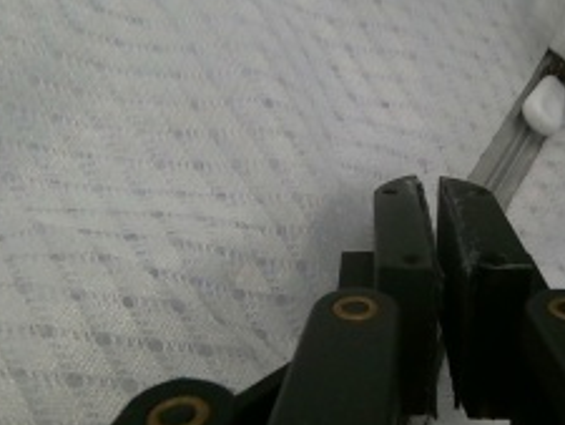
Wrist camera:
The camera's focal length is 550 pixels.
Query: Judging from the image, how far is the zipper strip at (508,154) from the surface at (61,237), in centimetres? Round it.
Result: Around 10 centimetres.
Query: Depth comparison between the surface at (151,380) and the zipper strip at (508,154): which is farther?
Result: My answer is the zipper strip at (508,154).
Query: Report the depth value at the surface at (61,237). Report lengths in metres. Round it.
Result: Approximately 0.11 metres.
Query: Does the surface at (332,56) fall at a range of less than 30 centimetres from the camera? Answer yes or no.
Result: Yes.
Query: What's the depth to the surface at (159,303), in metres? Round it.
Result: Around 0.11 metres.
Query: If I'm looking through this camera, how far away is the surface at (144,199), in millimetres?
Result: Approximately 113 millimetres.
